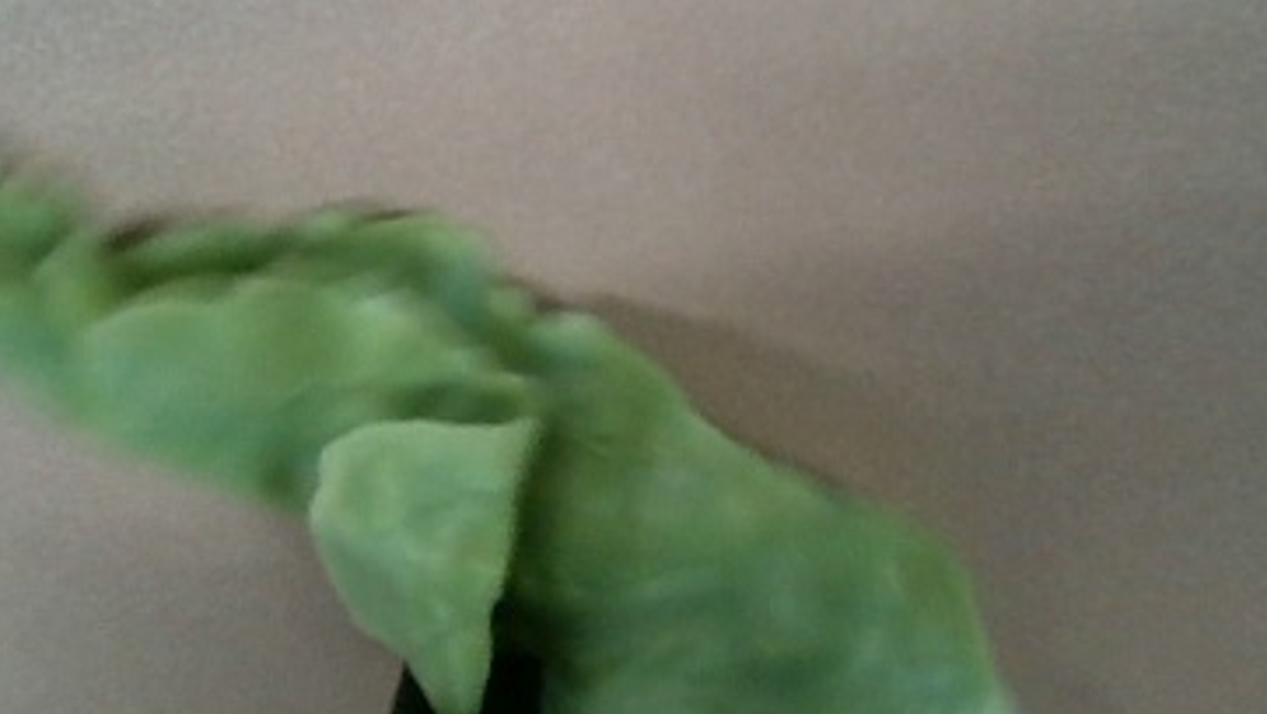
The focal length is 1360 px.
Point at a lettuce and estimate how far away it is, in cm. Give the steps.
Position in the image: (768, 652)
Edge pixels: (374, 635), (585, 317)
Span in pixels = √((585 − 374)² + (635 − 317)²) = 382 px
Actual span ≈ 4.1 cm
Distance from the camera = focal length × actual span ÷ span in pixels = 1360 × 4.1 ÷ 382 = 14.6 cm
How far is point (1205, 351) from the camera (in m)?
0.146
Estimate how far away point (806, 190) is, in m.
0.143
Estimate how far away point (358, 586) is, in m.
0.143
